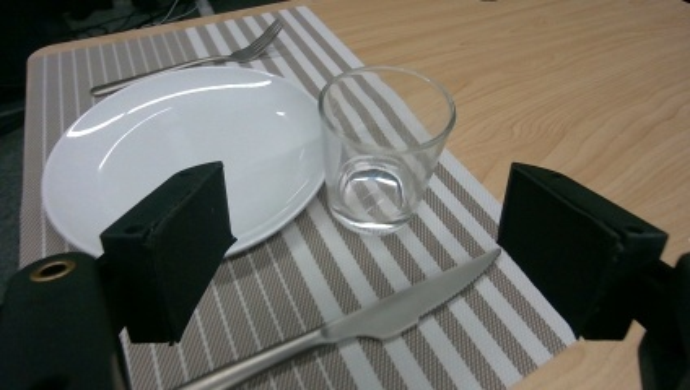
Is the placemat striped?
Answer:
Yes, it is striped.
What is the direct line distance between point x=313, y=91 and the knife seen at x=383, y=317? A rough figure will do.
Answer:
9 in
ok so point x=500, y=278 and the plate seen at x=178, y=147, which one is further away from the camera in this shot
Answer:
the plate seen at x=178, y=147
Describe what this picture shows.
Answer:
Black gripper fingers are held over a striped placemat on a wooden table, with a white plate, a fork, a knife and a clear glass on it.
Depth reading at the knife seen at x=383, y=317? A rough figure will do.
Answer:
8 in
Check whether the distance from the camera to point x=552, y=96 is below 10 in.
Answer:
no
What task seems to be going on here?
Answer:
A gripper seems to be setting or clearing a place at a table.
